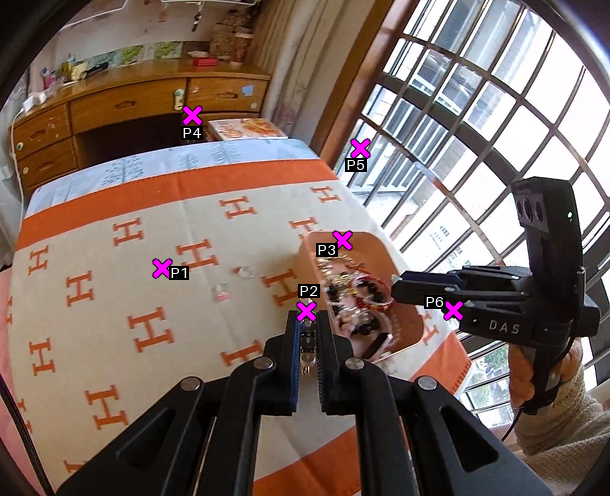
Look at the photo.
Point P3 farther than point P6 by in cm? 21.1 centimeters
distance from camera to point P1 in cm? 25.2 centimeters
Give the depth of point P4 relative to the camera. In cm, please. 73.5 centimeters
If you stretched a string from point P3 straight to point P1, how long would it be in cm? 24.8 centimeters
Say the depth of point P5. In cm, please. 92.3 centimeters
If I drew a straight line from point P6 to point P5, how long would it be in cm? 96.0 centimeters
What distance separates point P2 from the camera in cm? 12.9 centimeters
